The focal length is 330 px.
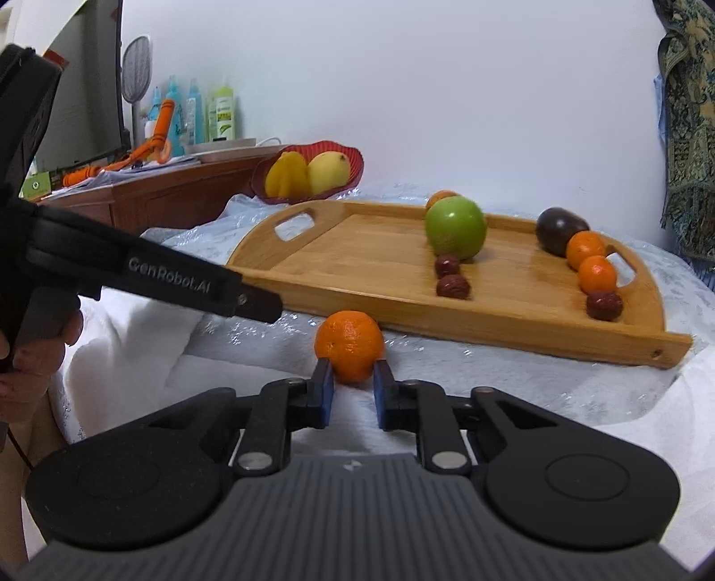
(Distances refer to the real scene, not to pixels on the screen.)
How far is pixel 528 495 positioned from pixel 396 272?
237 millimetres

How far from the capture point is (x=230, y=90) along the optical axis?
0.689 meters

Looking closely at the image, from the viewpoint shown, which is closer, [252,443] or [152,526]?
[152,526]

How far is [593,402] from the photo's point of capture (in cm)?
14.3

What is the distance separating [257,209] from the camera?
1.725 ft

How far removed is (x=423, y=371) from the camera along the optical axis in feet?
0.589

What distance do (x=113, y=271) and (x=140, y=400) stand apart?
97 mm

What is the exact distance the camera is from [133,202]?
0.414 m

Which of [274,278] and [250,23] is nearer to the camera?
[274,278]

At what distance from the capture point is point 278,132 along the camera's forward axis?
83.2 centimetres

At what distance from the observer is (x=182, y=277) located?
4.27 inches

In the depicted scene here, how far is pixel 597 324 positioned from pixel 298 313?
0.201m

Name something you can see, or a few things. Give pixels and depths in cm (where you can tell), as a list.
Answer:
- tangerine (350, 345): 14.5 cm
- dark passion fruit (560, 230): 29.3 cm
- wooden tray (358, 250): 32.5 cm
- red bowl (353, 161)
- green apple (455, 227): 27.4 cm

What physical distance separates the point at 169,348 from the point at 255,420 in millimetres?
149

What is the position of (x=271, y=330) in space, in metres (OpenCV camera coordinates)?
(-0.056, 0.030, 0.220)

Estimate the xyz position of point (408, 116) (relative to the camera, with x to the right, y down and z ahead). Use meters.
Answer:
(0.125, -0.388, 0.692)

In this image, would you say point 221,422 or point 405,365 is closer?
point 221,422

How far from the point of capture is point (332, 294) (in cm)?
21.6
